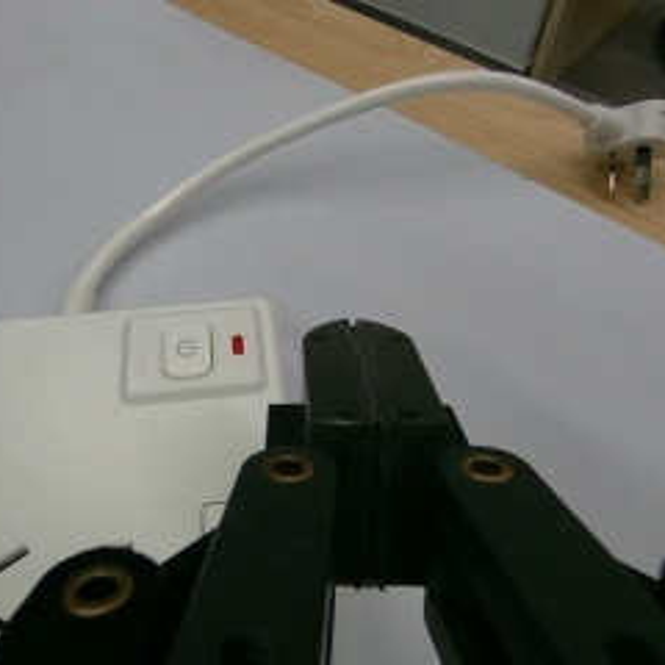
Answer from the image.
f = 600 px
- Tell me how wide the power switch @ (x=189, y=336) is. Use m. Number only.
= 0.013
